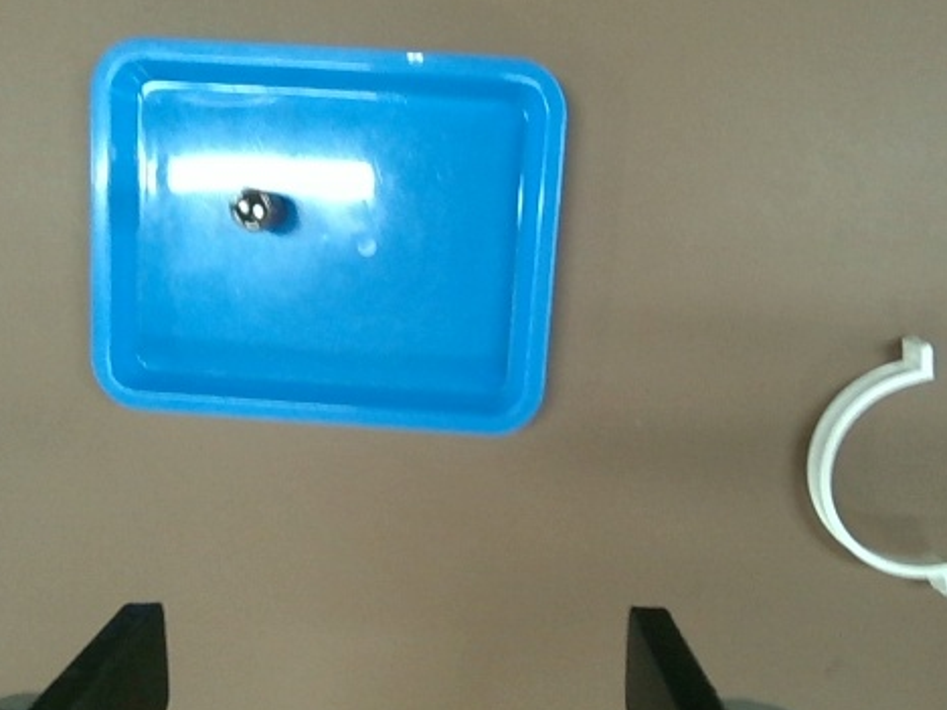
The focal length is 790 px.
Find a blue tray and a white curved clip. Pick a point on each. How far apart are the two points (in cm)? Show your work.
Blue tray: pixel (387, 296), depth ≈ 58.8 cm
White curved clip: pixel (913, 371), depth ≈ 56.2 cm
Offset in the image plane ≈ 38.5 cm
Depth offset = 58.8 - 56.2 = 2.6 cm
Total distance = sqrt(offset in the image plane^2 + depth offset^2) = sqrt(38.5^2 + 2.6^2) = 38.6 cm
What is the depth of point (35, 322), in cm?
59.7
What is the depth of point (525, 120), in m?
0.562
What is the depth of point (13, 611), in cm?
63.3
